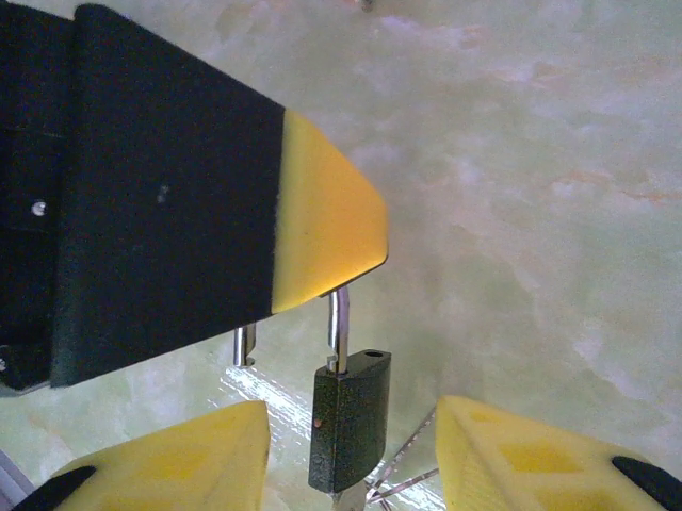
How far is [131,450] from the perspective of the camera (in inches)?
2.67

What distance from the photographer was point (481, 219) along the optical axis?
14.2 centimetres

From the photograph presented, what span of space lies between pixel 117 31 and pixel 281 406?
5.25 inches

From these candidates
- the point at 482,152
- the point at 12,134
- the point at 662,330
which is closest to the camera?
the point at 12,134

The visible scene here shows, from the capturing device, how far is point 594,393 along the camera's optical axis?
123 mm

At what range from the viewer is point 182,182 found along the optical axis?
6.5 cm

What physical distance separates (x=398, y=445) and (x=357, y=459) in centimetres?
3.8

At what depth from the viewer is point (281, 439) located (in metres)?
0.16

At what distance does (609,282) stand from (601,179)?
0.108ft

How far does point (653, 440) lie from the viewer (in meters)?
0.12

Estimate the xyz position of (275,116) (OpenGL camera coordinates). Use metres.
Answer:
(-0.012, 0.024, -0.070)

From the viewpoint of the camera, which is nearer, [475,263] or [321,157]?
[321,157]

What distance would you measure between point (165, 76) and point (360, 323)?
0.11 meters

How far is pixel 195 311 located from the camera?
0.07 meters

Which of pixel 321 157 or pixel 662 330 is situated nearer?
pixel 321 157

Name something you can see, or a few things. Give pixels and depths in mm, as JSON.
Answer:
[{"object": "dark padlock", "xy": [348, 421], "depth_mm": 105}]

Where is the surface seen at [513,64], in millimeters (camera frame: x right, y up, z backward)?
(60, 68, -145)

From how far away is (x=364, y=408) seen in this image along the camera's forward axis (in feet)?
0.36
